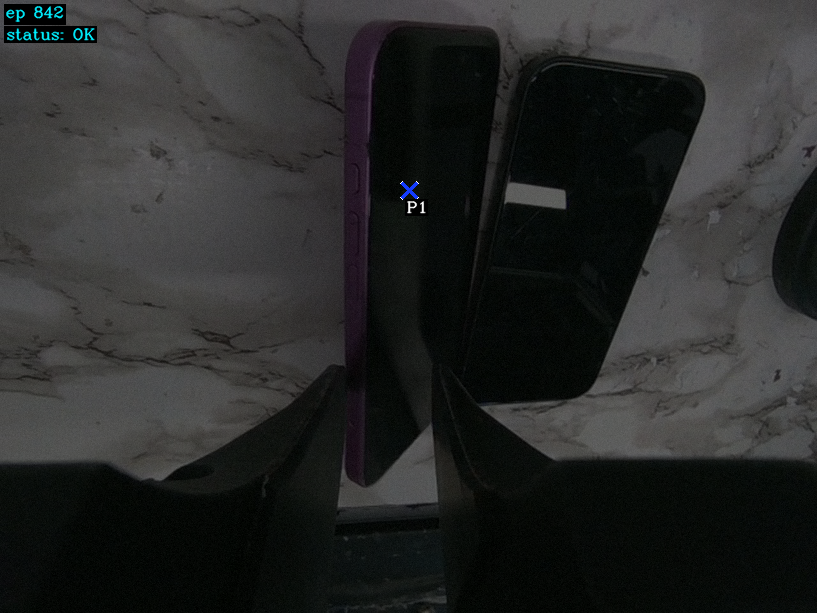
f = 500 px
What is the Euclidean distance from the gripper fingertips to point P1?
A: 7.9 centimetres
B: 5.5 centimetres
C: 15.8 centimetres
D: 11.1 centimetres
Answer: B
